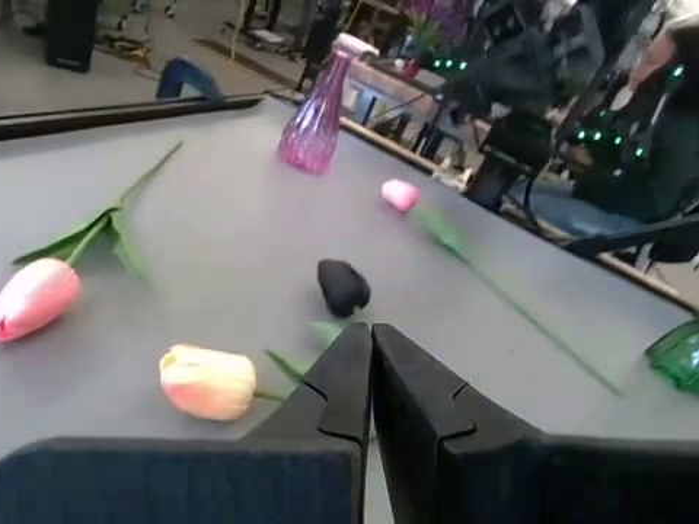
Would the cream tulip at pixel (208,382) be more than 100 mm from the camera in this shot?
yes
From the camera's point of view, which is nearer: the person at pixel (677,101) or the surface at (297,125)?
the surface at (297,125)
Estimate the camera's range to the surface at (373,185).
623 mm
